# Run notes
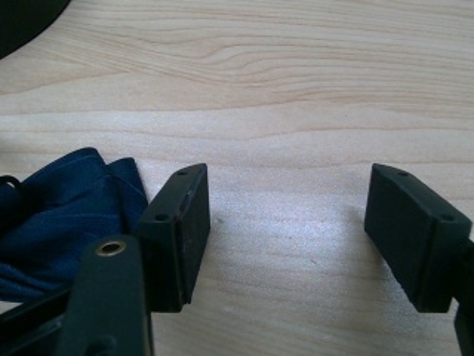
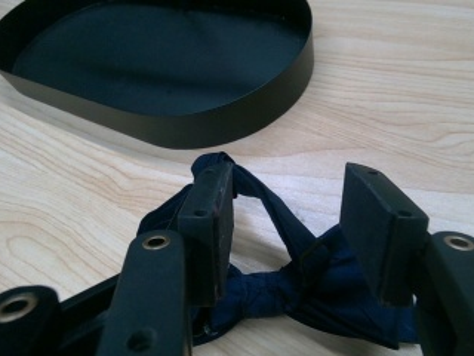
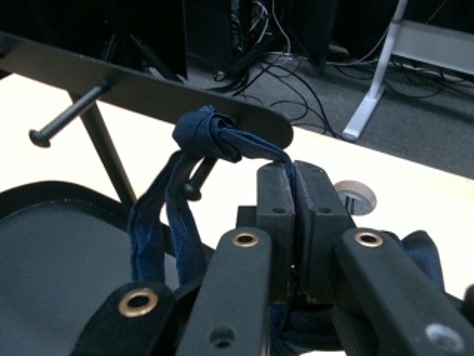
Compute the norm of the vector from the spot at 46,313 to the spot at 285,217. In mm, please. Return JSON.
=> {"result_mm": 268}
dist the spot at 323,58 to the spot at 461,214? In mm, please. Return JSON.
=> {"result_mm": 1330}
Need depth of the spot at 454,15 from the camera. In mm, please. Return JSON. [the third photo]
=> {"result_mm": 1356}
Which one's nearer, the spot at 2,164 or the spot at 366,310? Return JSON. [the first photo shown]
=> {"result": "spot at 366,310"}
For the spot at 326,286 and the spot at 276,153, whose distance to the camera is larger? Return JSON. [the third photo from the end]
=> {"result": "spot at 276,153"}
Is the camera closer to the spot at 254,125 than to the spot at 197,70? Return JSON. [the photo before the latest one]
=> {"result": true}
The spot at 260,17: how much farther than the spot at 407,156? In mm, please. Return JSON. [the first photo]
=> {"result_mm": 45}
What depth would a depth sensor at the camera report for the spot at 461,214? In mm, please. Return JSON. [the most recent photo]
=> {"result_mm": 314}
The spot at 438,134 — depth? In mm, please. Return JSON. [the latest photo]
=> {"result_mm": 1360}
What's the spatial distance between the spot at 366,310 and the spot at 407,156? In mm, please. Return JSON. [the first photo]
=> {"result_mm": 60}
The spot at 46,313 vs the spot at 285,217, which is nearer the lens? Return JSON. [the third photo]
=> {"result": "spot at 285,217"}
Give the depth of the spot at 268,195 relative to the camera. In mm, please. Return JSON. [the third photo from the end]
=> {"result_mm": 114}
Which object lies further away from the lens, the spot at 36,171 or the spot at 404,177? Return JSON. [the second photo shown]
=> {"result": "spot at 36,171"}
